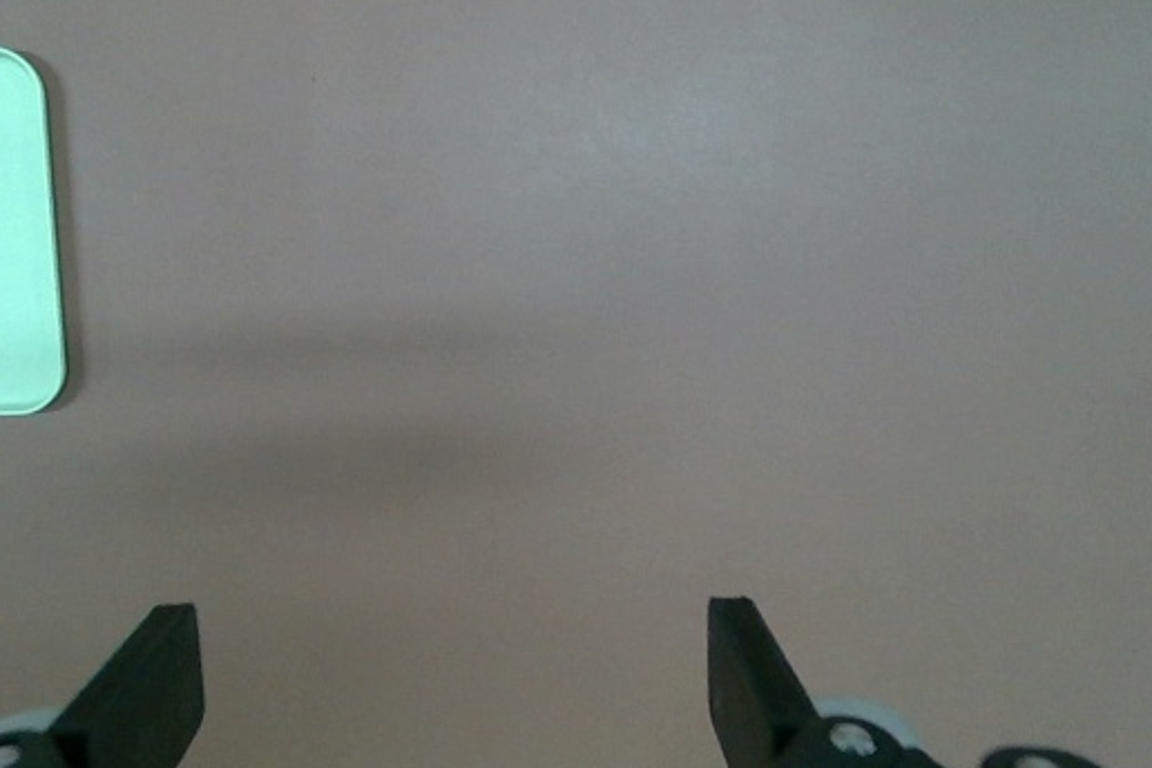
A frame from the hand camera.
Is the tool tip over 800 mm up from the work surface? No.
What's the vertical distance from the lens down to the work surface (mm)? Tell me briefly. The lens's height over the work surface is 627 mm.
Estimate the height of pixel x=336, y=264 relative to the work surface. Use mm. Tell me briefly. Measured up from the work surface, pixel x=336, y=264 is at 0 mm.
